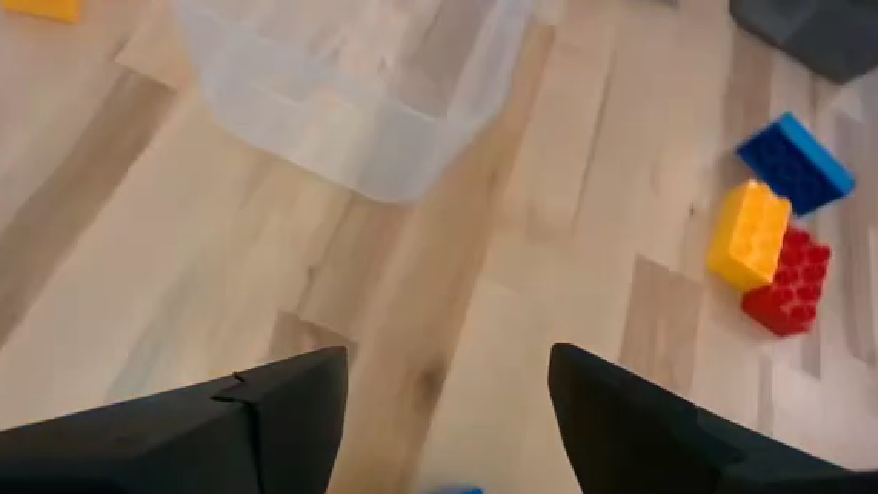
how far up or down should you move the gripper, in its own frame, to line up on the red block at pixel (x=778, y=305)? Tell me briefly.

Shift 2.2 in down.

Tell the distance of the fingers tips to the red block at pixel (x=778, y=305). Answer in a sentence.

The distance from the fingertips to the red block at pixel (x=778, y=305) is 10.8 in.

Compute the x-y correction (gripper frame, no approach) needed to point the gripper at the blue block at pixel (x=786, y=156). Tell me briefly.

Go 9.6 in right and 0.9 in up.

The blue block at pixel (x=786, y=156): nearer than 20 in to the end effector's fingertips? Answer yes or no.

Yes

